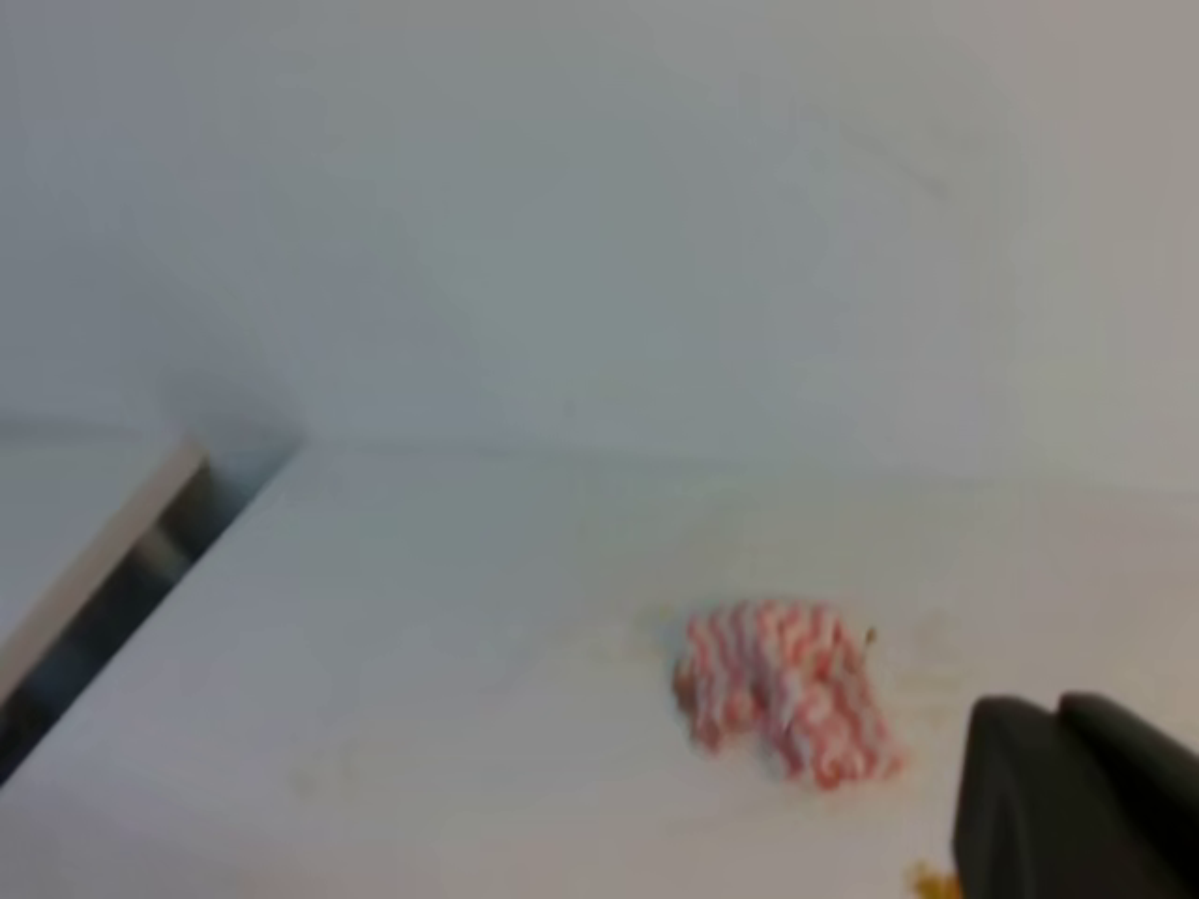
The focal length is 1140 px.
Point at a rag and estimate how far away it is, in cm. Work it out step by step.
Pixel: (782, 690)
Edge pixels: (743, 602), (811, 783)
Apparent span = sqrt((811 - 743)^2 + (783 - 602)^2) = 193 px
Real span ≈ 9.8 cm
Depth = focal length * real span / apparent span = 1140 * 9.8 / 193 = 57.9 cm
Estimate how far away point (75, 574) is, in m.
0.86
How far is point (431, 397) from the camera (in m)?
0.77
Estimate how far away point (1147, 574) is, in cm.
56.0
